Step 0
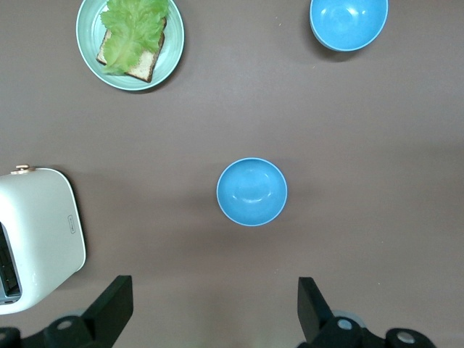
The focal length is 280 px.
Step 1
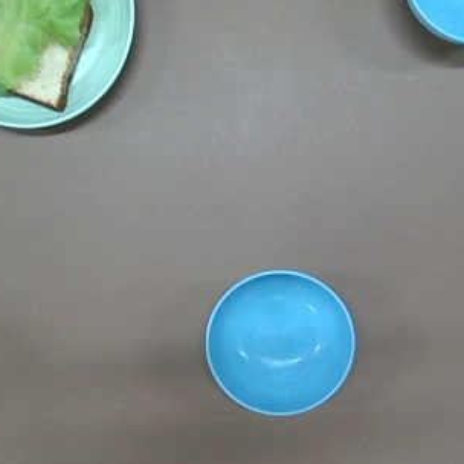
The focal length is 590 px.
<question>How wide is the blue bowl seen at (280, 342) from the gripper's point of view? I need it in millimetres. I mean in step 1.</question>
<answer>roughly 136 millimeters</answer>
